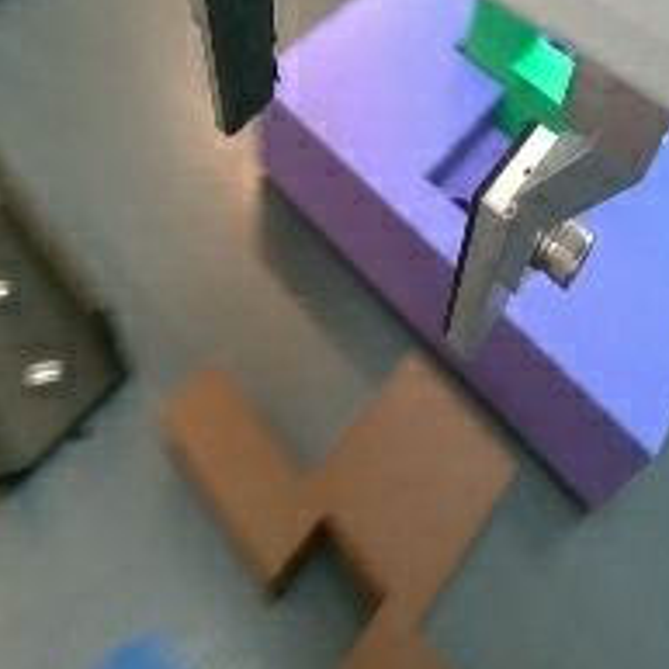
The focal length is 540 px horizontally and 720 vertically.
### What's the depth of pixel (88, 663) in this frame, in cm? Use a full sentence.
The z-distance from the camera to pixel (88, 663) is 21.6cm.

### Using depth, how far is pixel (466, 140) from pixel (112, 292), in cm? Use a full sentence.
Pixel (466, 140) and pixel (112, 292) sit about 19.9cm from each other.

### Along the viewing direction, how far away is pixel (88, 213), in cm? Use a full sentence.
The depth of pixel (88, 213) is 30.7cm.

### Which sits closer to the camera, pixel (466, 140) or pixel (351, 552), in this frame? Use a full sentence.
In the comparison between pixel (466, 140) and pixel (351, 552), the closer to the camera is pixel (351, 552).

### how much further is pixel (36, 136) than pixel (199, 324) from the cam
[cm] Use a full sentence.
Pixel (36, 136) is farther from the camera than pixel (199, 324) by 4.4cm.

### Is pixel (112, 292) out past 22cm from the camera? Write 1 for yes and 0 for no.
1

